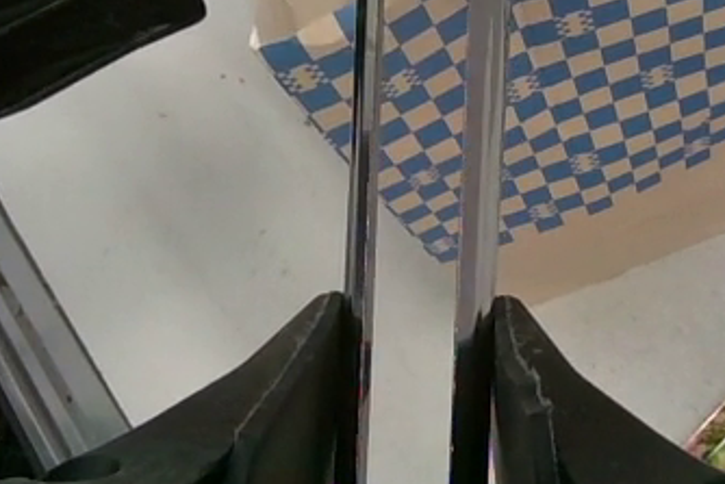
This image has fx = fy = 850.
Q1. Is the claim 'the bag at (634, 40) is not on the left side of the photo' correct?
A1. yes

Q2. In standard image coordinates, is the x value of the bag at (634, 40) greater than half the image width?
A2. yes

